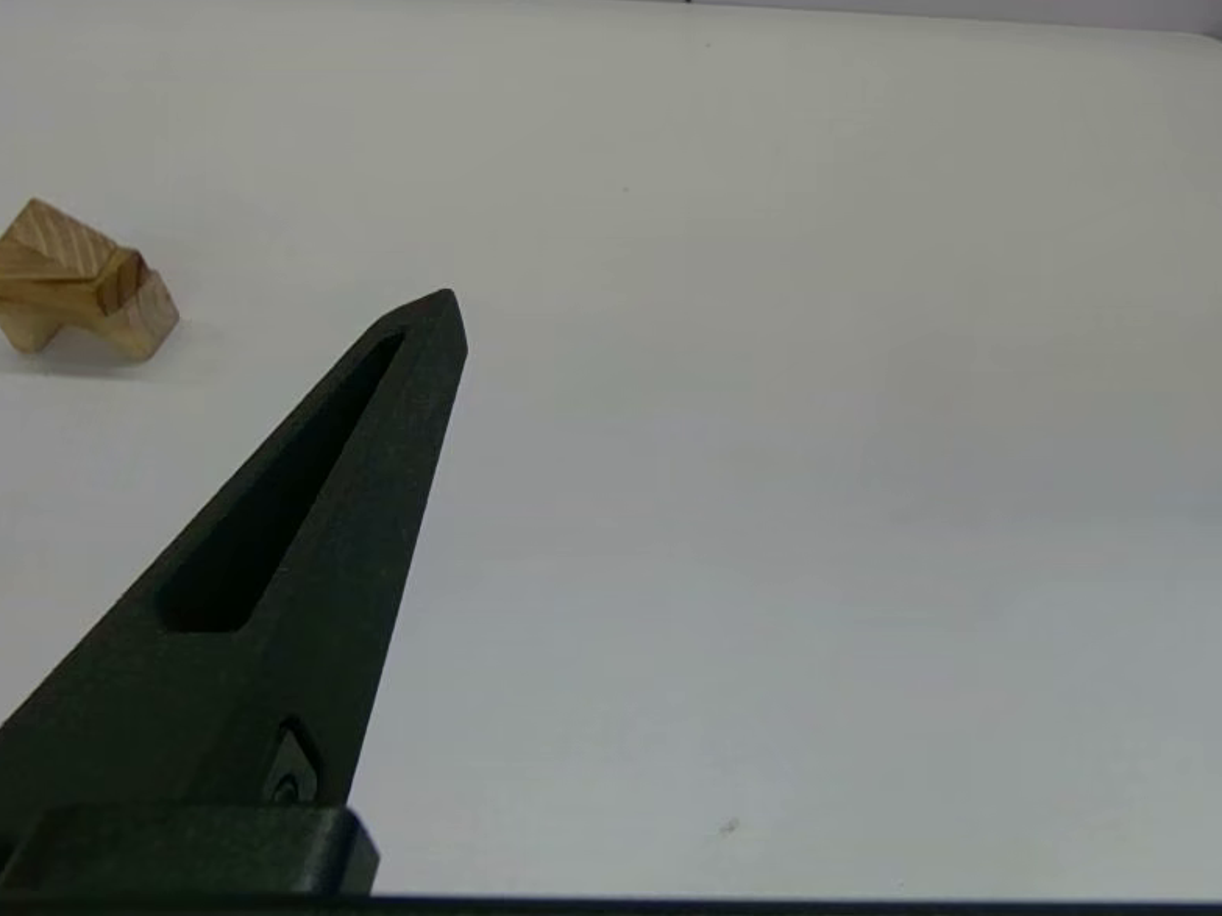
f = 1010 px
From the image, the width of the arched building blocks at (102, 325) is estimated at 77 millimeters.
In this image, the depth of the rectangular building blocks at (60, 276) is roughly 406 millimeters.
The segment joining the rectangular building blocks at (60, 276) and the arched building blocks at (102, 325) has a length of 24 millimeters.
